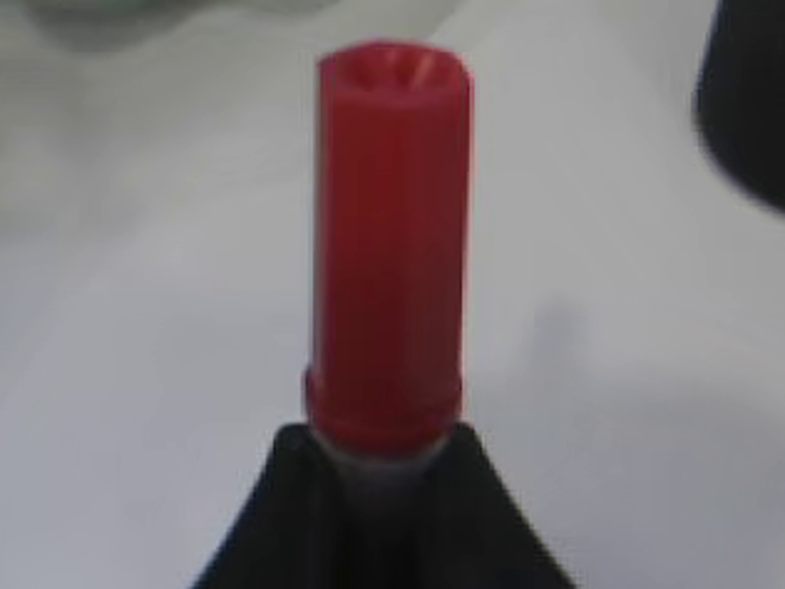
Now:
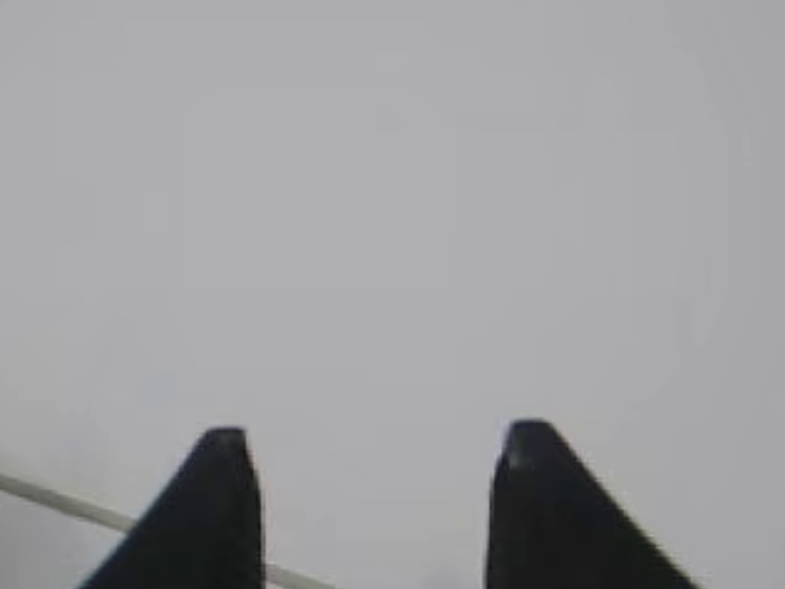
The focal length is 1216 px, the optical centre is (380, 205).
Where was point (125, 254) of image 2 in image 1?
out of view
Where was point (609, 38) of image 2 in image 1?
out of view
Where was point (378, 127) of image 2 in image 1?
out of view
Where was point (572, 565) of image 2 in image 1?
on the gripper
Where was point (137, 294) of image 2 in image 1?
out of view
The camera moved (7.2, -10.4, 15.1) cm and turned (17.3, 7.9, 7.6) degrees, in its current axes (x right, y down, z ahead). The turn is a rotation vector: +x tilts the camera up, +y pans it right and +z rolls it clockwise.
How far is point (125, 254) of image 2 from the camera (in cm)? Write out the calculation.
Same point in image 1: out of view, so can't triangulate
Depth by eye ≈ 43.1 cm
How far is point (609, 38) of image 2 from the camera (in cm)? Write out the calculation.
Same point in image 1: out of view, so can't triangulate
Depth by eye ≈ 52.7 cm
